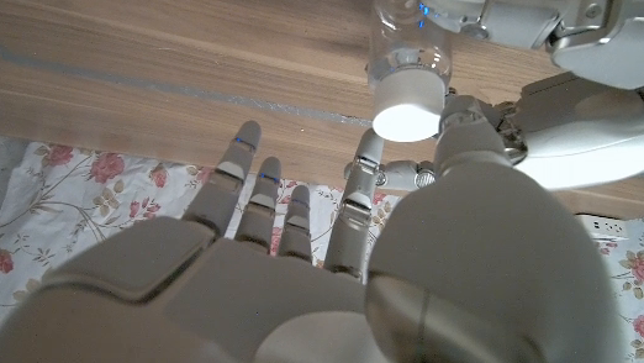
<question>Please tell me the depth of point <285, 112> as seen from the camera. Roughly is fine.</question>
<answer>~399 mm</answer>
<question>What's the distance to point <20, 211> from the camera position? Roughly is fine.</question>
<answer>~519 mm</answer>
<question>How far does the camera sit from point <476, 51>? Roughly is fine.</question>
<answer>~280 mm</answer>
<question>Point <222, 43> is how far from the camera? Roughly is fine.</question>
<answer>~296 mm</answer>
